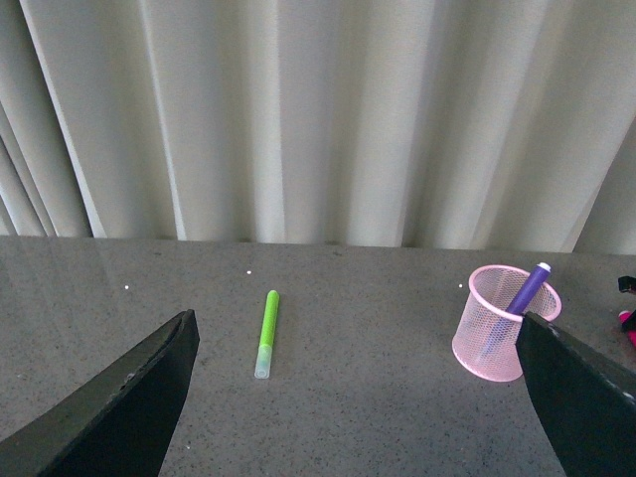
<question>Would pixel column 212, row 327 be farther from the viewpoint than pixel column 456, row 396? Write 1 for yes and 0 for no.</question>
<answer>1</answer>
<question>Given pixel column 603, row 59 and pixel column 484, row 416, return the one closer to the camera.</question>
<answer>pixel column 484, row 416</answer>
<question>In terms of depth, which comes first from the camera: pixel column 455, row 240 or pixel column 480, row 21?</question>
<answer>pixel column 480, row 21</answer>
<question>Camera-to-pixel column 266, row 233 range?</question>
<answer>64.6 centimeters</answer>
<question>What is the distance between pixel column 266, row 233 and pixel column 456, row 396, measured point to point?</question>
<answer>37.3 centimeters</answer>
